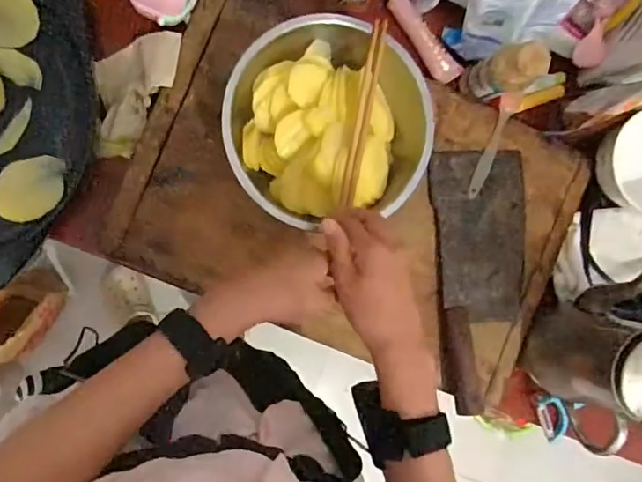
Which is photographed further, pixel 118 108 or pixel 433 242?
pixel 433 242

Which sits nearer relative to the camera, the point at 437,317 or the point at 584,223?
the point at 437,317

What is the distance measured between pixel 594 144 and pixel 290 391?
1.602 ft

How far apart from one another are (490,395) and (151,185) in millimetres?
479

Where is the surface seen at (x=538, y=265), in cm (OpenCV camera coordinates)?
(26.6, 3.1, 69.2)

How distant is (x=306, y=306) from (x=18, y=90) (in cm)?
39.3

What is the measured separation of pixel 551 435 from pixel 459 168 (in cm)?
37.2

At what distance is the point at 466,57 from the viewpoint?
67.3cm

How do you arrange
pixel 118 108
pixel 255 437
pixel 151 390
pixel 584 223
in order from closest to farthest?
pixel 151 390 < pixel 255 437 < pixel 118 108 < pixel 584 223

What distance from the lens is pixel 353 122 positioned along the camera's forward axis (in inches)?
21.98

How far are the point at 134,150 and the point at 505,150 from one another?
44.4 cm

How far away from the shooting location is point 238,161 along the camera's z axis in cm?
53.0

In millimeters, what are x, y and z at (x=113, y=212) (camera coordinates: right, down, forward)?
(-226, -31, 562)

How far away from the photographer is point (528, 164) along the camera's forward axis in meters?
0.691

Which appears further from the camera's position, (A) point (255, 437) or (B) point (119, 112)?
(B) point (119, 112)

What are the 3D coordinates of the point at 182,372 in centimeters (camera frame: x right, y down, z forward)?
(-9.9, 9.4, 37.3)

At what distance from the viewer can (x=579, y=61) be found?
72.3 centimetres

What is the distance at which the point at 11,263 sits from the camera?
550 millimetres

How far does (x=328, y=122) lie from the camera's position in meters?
0.557

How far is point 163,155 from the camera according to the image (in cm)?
58.2

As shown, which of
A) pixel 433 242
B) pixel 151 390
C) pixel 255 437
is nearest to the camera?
pixel 151 390

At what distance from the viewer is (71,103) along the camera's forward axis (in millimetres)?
564

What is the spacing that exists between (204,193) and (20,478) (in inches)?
14.27
